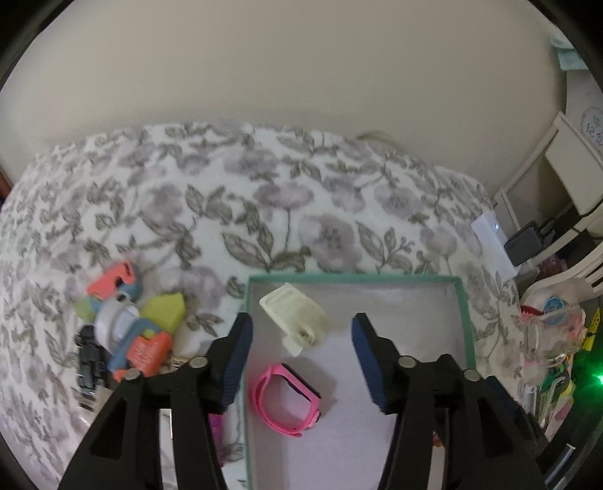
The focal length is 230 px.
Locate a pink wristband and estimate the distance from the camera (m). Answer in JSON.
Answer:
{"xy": [286, 399], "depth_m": 0.176}

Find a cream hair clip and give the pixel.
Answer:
(296,316)

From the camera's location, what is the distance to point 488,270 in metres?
0.273

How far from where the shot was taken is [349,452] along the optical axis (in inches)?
6.15

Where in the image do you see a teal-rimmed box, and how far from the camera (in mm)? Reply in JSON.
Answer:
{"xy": [354, 278], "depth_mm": 210}

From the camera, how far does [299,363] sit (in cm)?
19.3

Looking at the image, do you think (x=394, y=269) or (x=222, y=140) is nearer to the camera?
(x=394, y=269)

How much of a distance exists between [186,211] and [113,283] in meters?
0.121

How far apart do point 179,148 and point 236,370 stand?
0.350 m

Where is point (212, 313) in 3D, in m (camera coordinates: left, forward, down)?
(0.084, 0.206, 0.051)

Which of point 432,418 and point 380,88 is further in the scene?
point 380,88

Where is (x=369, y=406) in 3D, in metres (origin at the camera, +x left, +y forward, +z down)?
(-0.065, 0.179, 0.139)

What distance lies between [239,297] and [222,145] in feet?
0.776

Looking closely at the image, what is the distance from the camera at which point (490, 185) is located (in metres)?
0.397

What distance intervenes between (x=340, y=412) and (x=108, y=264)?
0.297m

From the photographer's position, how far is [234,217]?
25.3cm

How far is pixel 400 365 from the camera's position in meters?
0.072

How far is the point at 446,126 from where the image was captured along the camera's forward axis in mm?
314

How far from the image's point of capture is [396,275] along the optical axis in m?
0.212

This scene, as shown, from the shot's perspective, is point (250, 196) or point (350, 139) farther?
point (350, 139)
